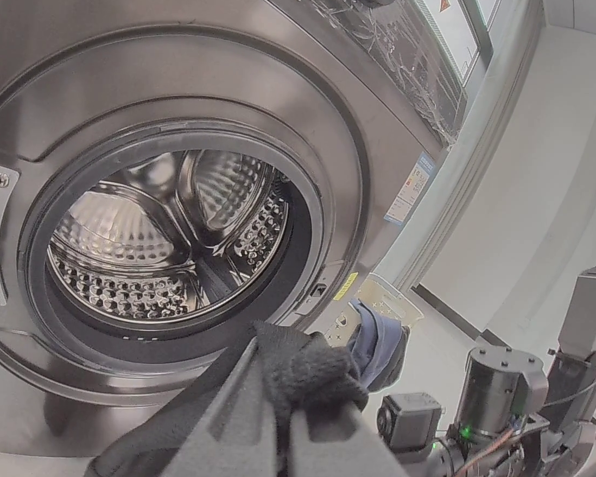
**Question:** How far into the scene is the spot at (528, 202), counting from the camera in m? Use a full sentence.
**Answer:** In this image, the depth of the spot at (528, 202) is roughly 1.875 m.

**Question:** the spot at (183, 158) or the spot at (321, 42) nearer to camera
Use a full sentence.
**Answer:** Checking the spot at (183, 158) against the spot at (321, 42), the one with less depth is the spot at (321, 42).

**Question:** Which is nearer to us in this shot, the spot at (154, 234) or the spot at (315, 235)? Use a full sentence.
**Answer:** Of the spot at (154, 234) and the spot at (315, 235), nearest the camera position is the spot at (315, 235).

**Question:** Tell me if the spot at (522, 261) is nearer to the camera than 2.9 m. Reply YES or NO.
**Answer:** YES

**Question:** distance from the spot at (522, 261) to the spot at (321, 42) in m? Use a full sentence.
**Answer:** Measured point to point, the spot at (522, 261) and the spot at (321, 42) are 2.483 m apart.

